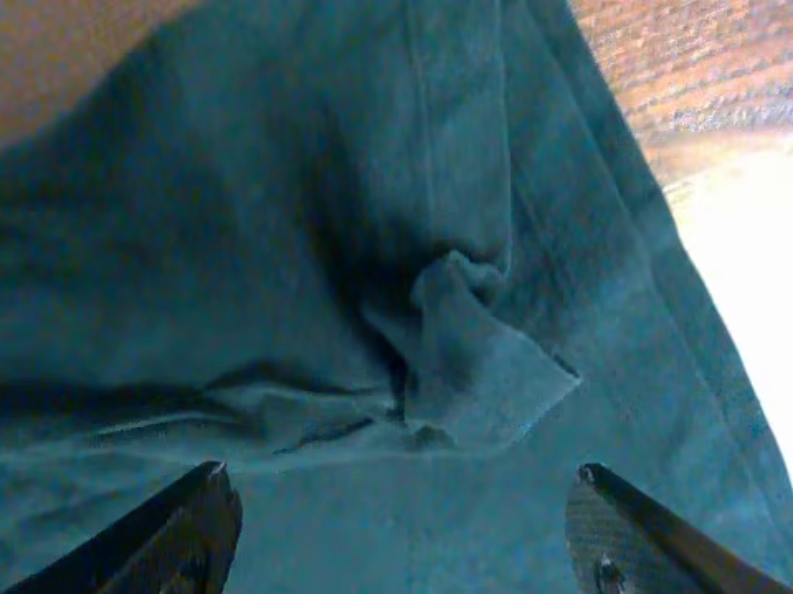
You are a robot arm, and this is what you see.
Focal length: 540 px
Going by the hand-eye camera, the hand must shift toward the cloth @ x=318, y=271 up.
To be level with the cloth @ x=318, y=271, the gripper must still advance 79 mm.
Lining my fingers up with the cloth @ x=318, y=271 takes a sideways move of 25 mm left.
